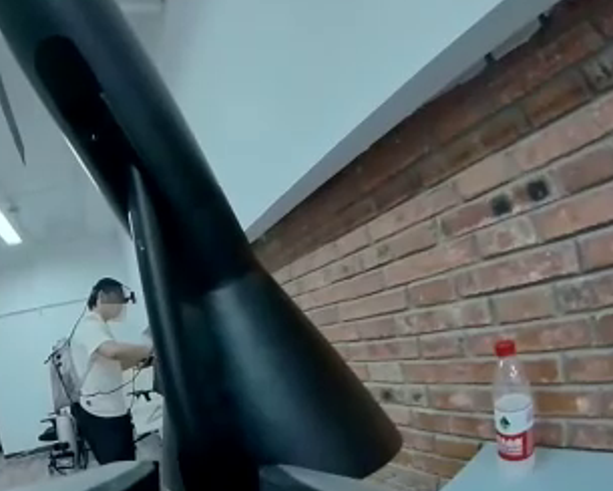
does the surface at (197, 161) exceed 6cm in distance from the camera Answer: Yes.
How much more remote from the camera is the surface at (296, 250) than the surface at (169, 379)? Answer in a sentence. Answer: I'd say 94.1cm.
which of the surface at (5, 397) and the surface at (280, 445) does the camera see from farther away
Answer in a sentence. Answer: The surface at (5, 397) is more distant.
